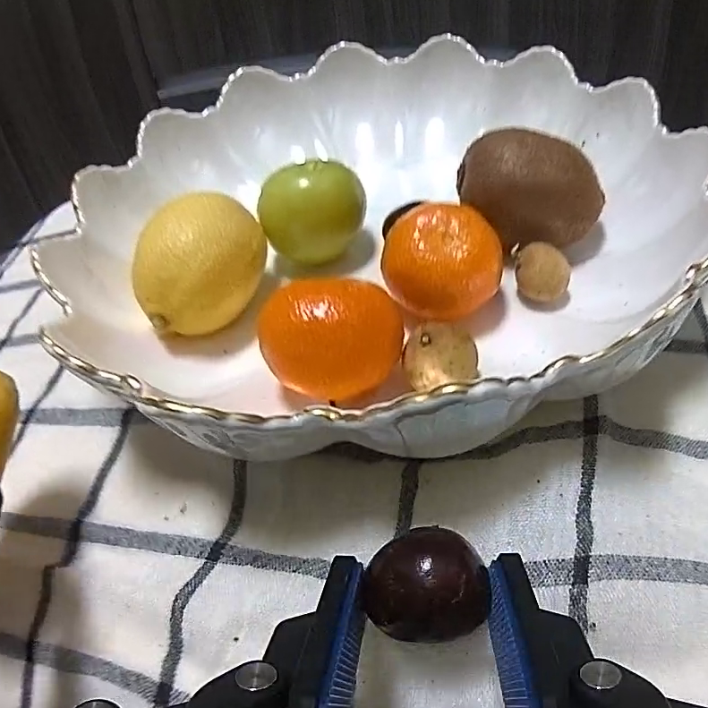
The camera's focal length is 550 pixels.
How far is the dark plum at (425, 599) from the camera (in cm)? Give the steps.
True span ≈ 2.5 cm
Edges: (417, 528), (431, 642)
Span in pixels = √((431 − 417)² + (642 − 528)²) = 115 px
Distance from the camera = focal length × true span ÷ span in pixels = 550 × 2.5 ÷ 115 = 12.0 cm
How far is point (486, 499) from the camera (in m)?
0.177
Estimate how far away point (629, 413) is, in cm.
19.4
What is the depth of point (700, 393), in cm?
19.8
